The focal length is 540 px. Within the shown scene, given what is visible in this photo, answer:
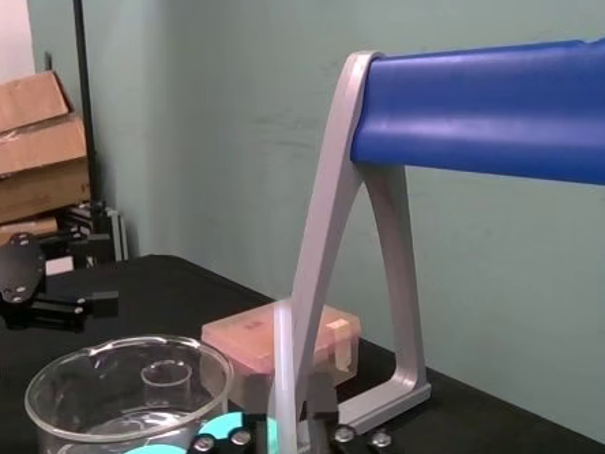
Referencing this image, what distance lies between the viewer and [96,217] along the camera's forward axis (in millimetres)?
1168

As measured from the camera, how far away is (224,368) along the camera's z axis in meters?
0.266

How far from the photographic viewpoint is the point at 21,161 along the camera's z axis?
1.607 metres

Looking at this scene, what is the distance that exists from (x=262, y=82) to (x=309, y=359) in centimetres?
80.6

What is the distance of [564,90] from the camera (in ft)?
0.846

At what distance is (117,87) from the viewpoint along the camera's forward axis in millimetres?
1629

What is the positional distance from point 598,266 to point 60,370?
23.34 inches

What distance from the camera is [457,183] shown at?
761 millimetres

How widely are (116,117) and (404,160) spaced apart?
1547mm

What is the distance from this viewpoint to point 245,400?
42.8 cm

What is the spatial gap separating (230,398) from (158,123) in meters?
1.145

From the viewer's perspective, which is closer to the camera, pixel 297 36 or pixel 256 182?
pixel 297 36

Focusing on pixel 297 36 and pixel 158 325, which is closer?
pixel 158 325

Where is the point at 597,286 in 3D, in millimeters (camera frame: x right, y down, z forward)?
(336, 68, 646)

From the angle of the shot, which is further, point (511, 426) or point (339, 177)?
point (511, 426)

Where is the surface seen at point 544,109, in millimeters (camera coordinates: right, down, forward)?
(115, -56, 264)

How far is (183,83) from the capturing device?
4.297 ft
